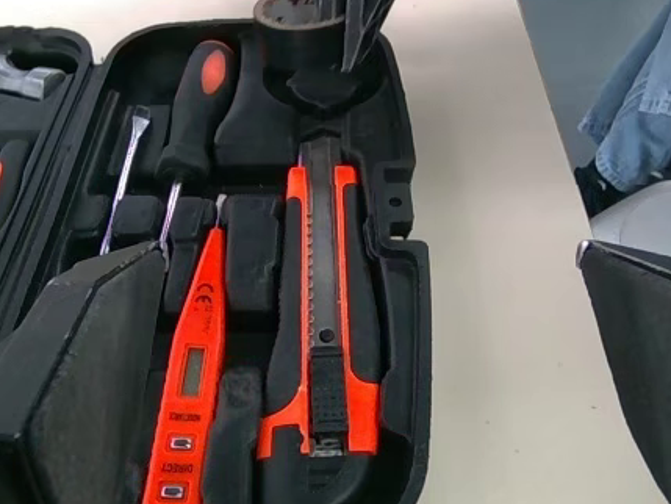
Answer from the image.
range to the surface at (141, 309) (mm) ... 89
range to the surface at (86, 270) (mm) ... 82
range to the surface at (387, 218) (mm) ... 229
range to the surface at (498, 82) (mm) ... 317
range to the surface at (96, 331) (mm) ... 73
